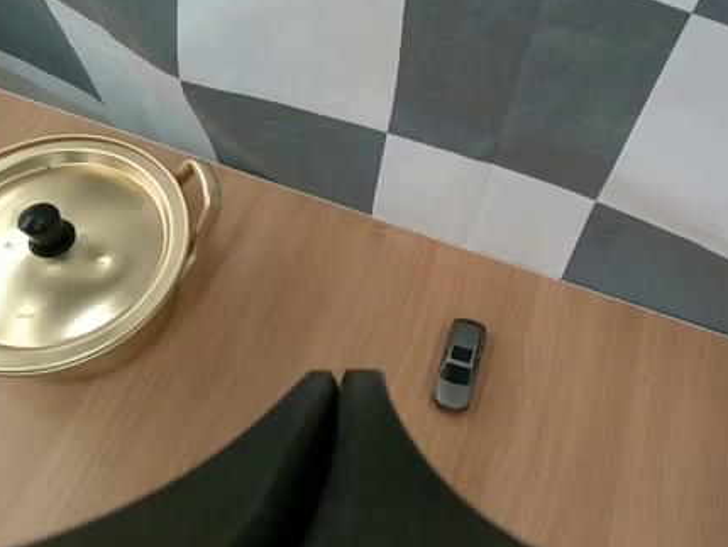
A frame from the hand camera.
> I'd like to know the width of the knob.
Around 3.4 cm across.
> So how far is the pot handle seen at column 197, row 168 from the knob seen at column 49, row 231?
My estimate is 9.4 cm.
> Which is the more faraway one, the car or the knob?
The car is the more distant one.
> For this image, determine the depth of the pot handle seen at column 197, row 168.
Estimated at 42.7 cm.
